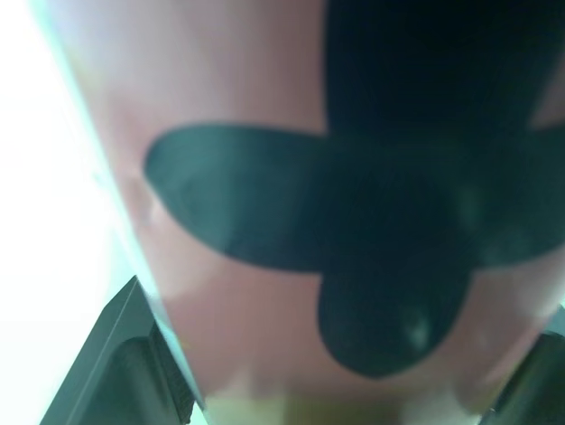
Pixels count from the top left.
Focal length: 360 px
Q: Could you work out the distance between pixel 463,325 and pixel 381,354 (metres)? Reply in plain English.
A: Roughly 0.017 m.
Q: I'm trying to figure out how much farther back pixel 381,354 is than pixel 241,8. Any idea (metres)? Reply in plain English.
A: 0.029 m.
Q: Distance between pixel 215,304 and pixel 241,8 please
(in metres) Reply in plain English.
A: They're about 0.053 m apart.
Q: If you measured from the camera, would pixel 473,56 or pixel 215,304 be closer? Reply in plain English.
A: It looks like pixel 473,56 is nearer.
